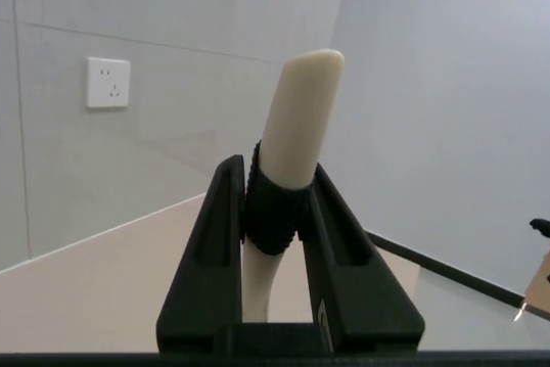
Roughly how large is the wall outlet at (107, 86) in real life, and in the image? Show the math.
Actual span ≈ 8.4 cm
Endpoints: (107, 106), (109, 59)
Apparent span = sqrt((109 - 107)^2 + (106 - 59)^2) = 47 px
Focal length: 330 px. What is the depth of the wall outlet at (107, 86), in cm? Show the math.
Depth = focal length * actual span / apparent span = 330 * 8.4 / 47 = 59.0 cm
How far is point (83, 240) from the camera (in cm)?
69.0
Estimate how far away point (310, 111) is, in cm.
8.5
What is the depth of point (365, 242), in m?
0.083
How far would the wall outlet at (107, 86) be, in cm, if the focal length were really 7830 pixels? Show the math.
Depth = focal length * actual span / apparent span = 7830 * 8.4 / 47 = 1399.4 cm
